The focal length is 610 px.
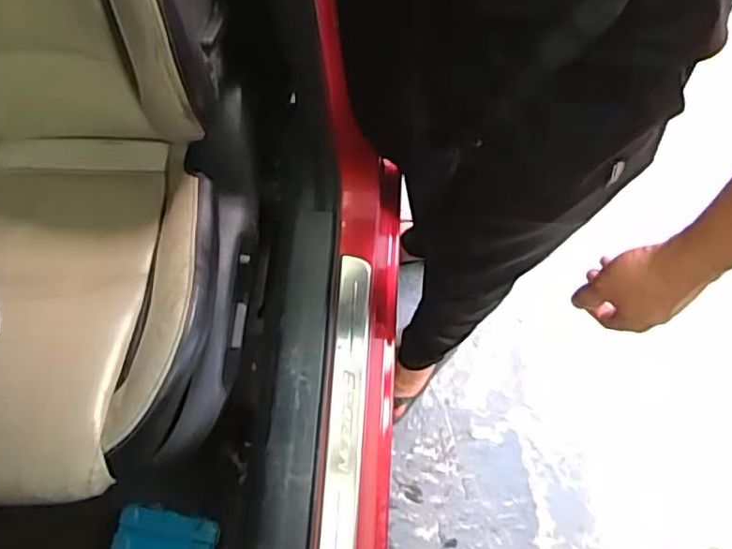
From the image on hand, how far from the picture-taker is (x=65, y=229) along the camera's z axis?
86.6 cm

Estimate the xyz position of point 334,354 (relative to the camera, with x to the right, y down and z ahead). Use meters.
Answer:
(-0.049, 0.113, 0.913)

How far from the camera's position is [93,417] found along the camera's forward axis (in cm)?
72.0

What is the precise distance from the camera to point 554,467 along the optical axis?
116.5 cm

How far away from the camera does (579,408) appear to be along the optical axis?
1222mm

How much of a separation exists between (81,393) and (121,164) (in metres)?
0.370

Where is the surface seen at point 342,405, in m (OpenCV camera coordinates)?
(-0.036, 0.183, 0.903)

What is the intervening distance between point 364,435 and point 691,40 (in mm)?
684

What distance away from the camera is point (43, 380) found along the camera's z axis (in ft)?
2.439

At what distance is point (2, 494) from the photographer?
672 mm

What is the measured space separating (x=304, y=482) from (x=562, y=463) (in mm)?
541

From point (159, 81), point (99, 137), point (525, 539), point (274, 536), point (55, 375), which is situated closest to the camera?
point (159, 81)

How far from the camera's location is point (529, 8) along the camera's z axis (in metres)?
0.387

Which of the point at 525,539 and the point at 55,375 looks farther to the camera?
the point at 525,539

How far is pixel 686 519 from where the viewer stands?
1150 millimetres

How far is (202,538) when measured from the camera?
916 mm

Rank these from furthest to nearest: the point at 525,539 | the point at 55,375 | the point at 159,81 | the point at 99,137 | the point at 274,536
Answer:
the point at 525,539 → the point at 99,137 → the point at 274,536 → the point at 55,375 → the point at 159,81

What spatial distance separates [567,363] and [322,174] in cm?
63.9

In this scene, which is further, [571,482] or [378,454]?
[571,482]

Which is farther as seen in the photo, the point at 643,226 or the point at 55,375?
the point at 643,226

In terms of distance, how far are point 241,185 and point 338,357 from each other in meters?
0.291

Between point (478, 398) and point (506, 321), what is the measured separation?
6.30 inches

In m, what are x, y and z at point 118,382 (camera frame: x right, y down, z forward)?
(-0.295, 0.126, 0.728)
